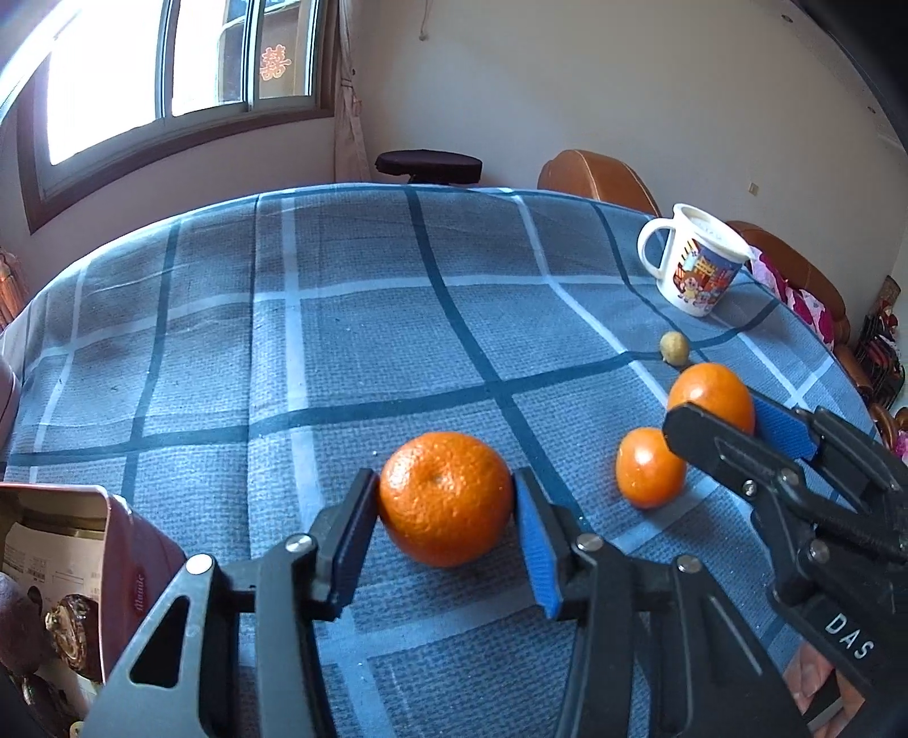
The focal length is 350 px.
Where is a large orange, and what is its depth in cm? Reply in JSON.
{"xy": [446, 497], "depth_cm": 10.0}
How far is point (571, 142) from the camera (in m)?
1.715
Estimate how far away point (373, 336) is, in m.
0.205
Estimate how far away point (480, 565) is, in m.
0.120
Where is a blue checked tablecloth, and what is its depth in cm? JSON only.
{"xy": [341, 341], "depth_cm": 19.6}
